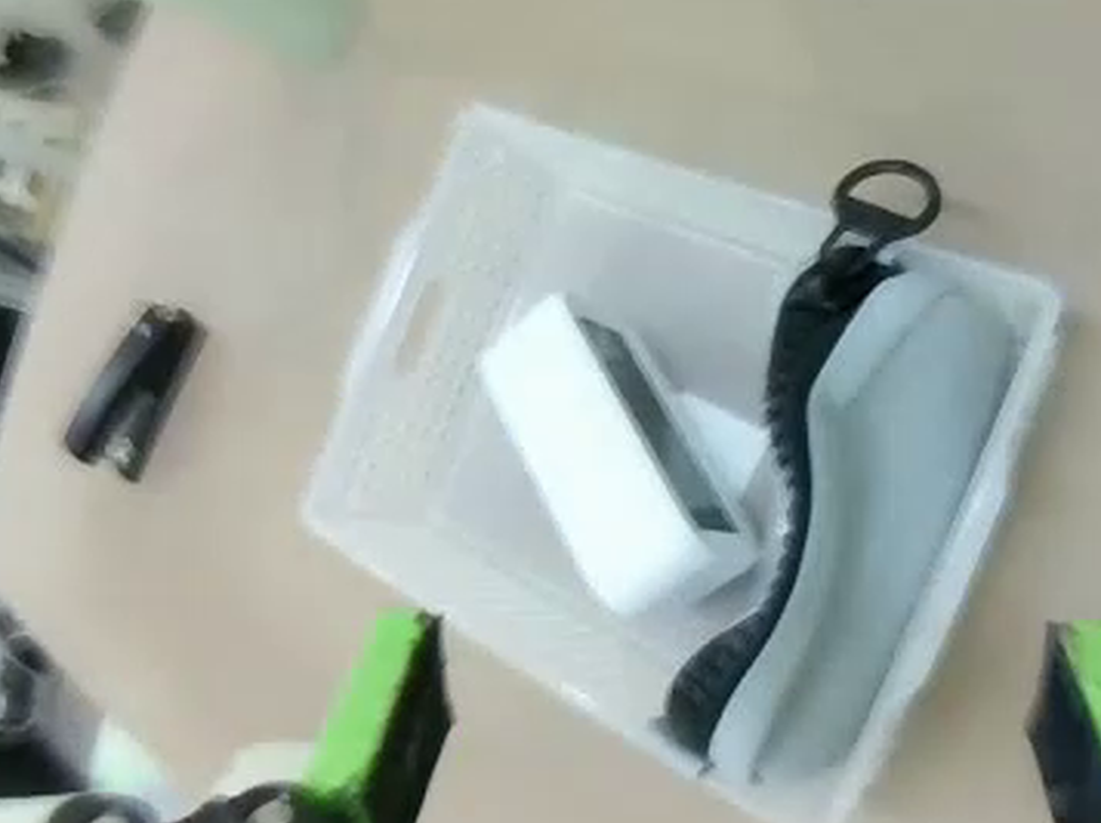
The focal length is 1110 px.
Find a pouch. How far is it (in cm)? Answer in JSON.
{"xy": [889, 460], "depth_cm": 37.9}
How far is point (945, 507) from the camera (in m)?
0.38
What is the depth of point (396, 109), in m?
0.64
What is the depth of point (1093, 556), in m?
0.40
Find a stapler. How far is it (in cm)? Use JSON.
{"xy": [137, 389], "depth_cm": 65.9}
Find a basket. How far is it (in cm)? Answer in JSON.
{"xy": [393, 436], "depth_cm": 52.3}
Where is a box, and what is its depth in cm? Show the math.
Position in the image: (596, 460)
Edges: (555, 294), (718, 588)
Size in the image = sqrt((718 - 555)^2 + (588 - 294)^2) = 336 px
Physical size ≈ 13.8 cm
Depth = focal length * physical size / size in the image = 1110 * 13.8 / 336 = 45.6 cm
